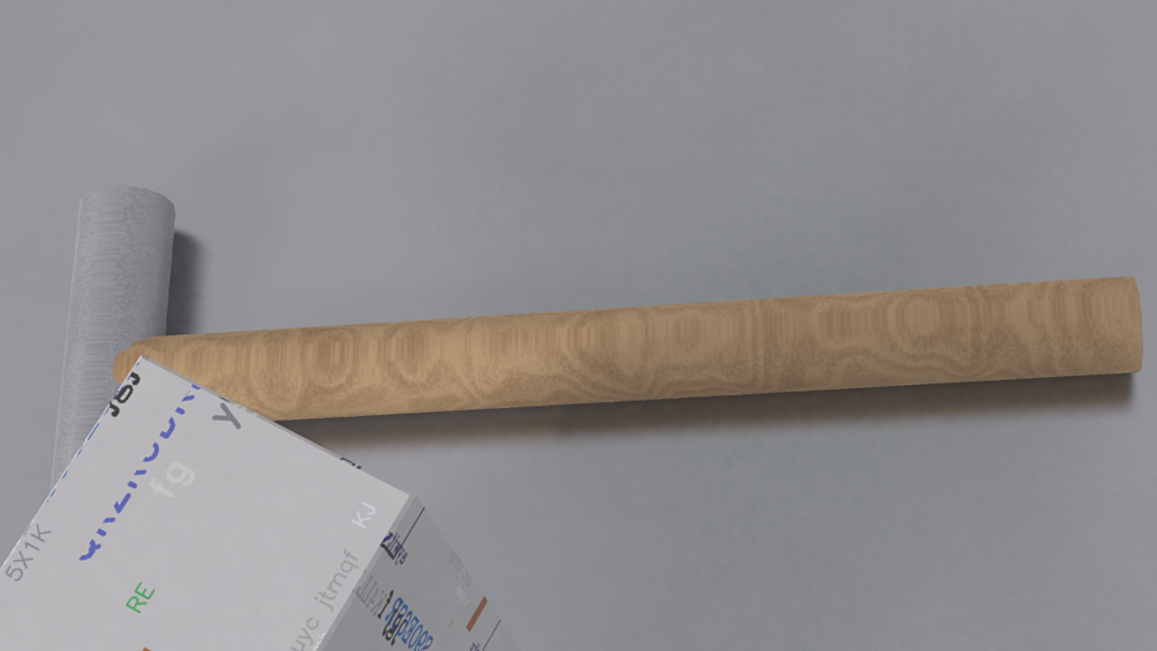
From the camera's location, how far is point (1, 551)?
58.5 cm

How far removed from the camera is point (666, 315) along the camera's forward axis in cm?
55.7

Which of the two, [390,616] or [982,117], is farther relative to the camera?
[982,117]

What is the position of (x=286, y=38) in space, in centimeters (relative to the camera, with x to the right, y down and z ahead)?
(-8.8, -8.6, 63.8)

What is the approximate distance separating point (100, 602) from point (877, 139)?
0.278 meters

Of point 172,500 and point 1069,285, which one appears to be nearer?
point 172,500

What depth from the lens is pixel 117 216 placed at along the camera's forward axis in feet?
1.940

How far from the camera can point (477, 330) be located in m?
0.563

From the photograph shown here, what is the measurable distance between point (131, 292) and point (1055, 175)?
25.6 centimetres

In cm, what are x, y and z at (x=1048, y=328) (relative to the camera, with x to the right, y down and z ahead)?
(11.9, 0.1, 53.9)

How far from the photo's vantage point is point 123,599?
407mm

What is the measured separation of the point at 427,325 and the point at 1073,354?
169mm

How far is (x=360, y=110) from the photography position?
62.4 cm

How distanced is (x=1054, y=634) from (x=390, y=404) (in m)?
0.182

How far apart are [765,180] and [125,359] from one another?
183 mm

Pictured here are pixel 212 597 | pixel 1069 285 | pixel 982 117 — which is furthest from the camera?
pixel 982 117

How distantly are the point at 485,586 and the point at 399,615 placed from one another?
5.30 inches

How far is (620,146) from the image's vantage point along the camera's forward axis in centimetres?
60.6

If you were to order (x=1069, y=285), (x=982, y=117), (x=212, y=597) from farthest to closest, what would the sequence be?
(x=982, y=117)
(x=1069, y=285)
(x=212, y=597)

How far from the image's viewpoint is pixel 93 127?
63.6 cm

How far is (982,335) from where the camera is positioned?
21.31 inches

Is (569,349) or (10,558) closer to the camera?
(10,558)

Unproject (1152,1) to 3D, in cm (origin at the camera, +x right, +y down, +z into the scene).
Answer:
(16.2, -9.2, 59.9)
